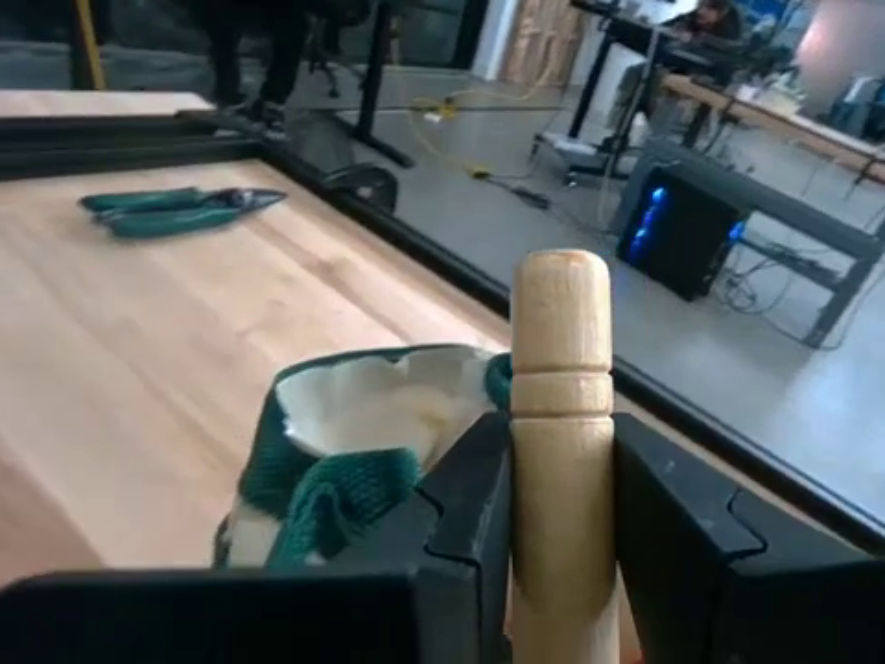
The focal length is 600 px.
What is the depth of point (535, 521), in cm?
9.2
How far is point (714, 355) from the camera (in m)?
2.583
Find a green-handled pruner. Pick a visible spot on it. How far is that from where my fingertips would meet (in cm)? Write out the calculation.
Where the fingertips would meet: at (568, 434), depth: about 10.9 cm
Green-handled pruner: at (163, 213), depth: about 46.0 cm
Forward = object depth - fingertip depth = 46.0 - 10.9 = 35.1 cm
Right of the fingertips: about -27.9 cm
Down from the fingertips: about -11.0 cm
Straight-line distance = sqrt(forward^2 + right^2 + down^2) = sqrt(35.1^2 + (-27.9)^2 + (-11.0)^2) = 46.2 cm
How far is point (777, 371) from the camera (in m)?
2.632
